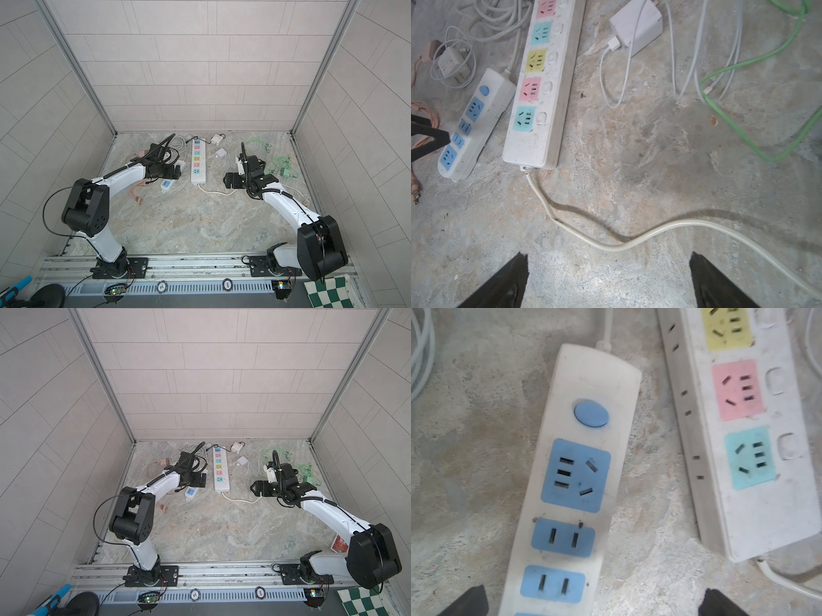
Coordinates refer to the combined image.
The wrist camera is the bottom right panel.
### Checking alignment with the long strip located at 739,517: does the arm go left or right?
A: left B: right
B

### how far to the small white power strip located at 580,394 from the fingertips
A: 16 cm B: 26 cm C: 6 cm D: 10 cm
D

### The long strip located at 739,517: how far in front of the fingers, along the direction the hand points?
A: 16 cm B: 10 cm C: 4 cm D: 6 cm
D

